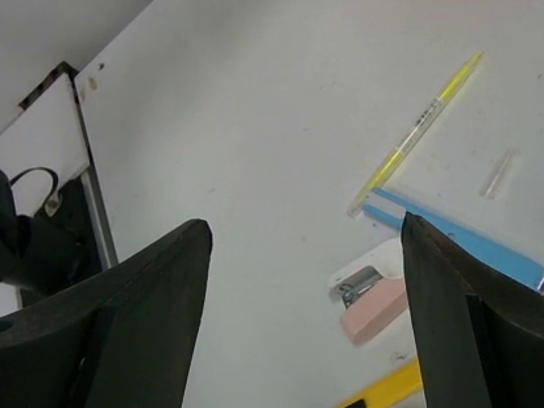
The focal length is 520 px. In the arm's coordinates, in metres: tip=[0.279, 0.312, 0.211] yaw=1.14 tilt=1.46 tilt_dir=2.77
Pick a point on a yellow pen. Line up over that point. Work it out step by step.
Yellow pen: at (420, 132)
Spot straight below the gripper: (477, 355)
Gap right in the picture ~ -0.013 m
Gap up in the picture ~ 0.150 m
Picture right, in the arm's axes = (cos(yaw), sin(yaw)) = (cos(1.14), sin(1.14)) = (0.418, 0.909)
Picture up, in the arm's axes = (-sin(yaw), cos(yaw)) = (-0.909, 0.418)
Move = gap right * picture right + gap up * picture up = -0.013 * (0.418, 0.909) + 0.150 * (-0.909, 0.418) = (-0.142, 0.051) m
New position = tip + move = (0.279, 0.312) + (-0.142, 0.051) = (0.137, 0.363) m
Distance to move = sqrt((-0.142)**2 + 0.051**2) = 0.151 m
Lined up already (within 0.02 m)? 0.151 >= 0.02, so no
